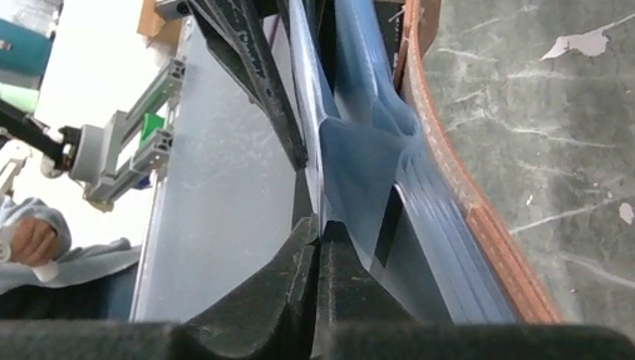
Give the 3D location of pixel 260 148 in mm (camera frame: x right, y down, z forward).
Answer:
(-53, -30, 518)

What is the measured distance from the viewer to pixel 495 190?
10.44 inches

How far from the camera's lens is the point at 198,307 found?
55.8 centimetres

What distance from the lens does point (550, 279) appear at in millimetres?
228

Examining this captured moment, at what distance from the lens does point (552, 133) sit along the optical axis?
24.4 centimetres

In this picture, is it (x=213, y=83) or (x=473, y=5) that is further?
(x=213, y=83)

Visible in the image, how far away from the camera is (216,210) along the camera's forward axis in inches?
22.96

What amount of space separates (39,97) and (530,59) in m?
2.70

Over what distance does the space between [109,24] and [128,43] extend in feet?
0.42

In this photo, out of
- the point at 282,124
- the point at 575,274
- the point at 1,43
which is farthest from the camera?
the point at 1,43

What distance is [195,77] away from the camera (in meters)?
0.79

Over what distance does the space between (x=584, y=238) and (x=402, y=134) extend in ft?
0.44

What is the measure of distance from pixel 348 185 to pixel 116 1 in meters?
3.00

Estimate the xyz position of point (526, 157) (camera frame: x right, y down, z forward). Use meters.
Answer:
(0.099, -0.011, 0.253)

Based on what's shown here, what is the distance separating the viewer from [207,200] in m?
0.61

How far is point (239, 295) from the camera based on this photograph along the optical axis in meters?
0.09

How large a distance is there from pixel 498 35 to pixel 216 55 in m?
0.16

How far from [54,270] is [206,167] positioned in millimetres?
535

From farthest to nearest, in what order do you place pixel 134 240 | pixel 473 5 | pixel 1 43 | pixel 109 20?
pixel 109 20 → pixel 1 43 → pixel 134 240 → pixel 473 5

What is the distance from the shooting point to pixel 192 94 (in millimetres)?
774

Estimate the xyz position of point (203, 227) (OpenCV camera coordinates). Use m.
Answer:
(-0.123, 0.052, 0.601)

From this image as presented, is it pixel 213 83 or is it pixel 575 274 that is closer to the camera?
pixel 575 274

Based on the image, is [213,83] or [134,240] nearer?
[213,83]
